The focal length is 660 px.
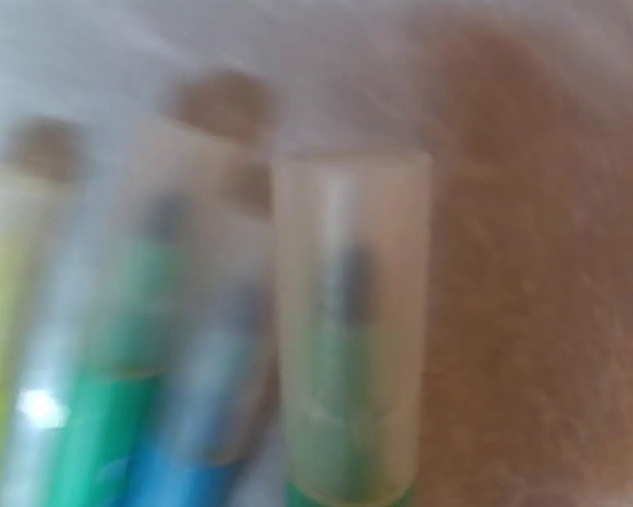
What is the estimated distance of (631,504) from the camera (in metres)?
0.101

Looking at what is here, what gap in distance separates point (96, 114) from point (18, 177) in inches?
0.67

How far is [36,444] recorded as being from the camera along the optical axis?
0.106 metres

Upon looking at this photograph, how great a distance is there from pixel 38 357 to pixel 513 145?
0.083 meters

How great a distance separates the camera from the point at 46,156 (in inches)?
3.81

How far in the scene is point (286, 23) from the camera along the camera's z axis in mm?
91

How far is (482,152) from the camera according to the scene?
0.092 metres

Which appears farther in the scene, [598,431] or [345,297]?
[598,431]

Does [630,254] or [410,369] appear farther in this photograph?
[630,254]

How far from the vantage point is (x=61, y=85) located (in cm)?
9.4

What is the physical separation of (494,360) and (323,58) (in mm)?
52

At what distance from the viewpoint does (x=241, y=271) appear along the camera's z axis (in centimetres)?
9.8

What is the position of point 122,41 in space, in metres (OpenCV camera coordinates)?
(-0.029, -0.032, 0.093)

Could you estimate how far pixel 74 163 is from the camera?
0.097 metres

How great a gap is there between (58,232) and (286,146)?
1.52 inches

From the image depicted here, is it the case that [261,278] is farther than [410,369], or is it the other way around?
[261,278]

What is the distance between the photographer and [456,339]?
0.097 metres

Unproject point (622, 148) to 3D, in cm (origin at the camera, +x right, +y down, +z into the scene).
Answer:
(4.6, -1.6, 9.0)

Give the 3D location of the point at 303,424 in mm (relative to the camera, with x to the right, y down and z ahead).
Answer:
(-1, 17, 63)

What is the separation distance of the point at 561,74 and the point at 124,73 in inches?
2.55
